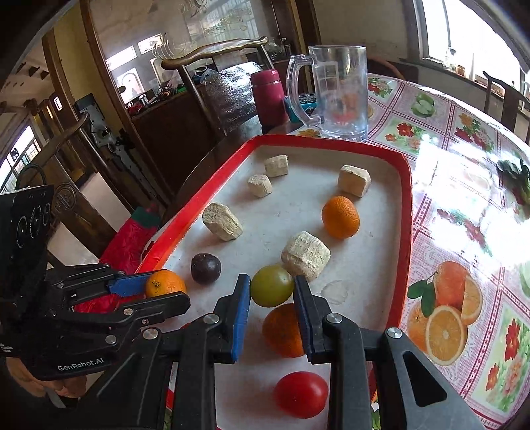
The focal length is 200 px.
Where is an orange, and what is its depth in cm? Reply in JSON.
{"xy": [341, 220], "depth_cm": 15.3}
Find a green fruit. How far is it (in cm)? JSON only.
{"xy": [273, 284], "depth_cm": 11.5}
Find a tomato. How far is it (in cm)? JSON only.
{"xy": [300, 393], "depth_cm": 8.3}
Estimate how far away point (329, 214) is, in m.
0.16
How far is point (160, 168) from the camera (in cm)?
101.3
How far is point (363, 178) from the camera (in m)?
0.17
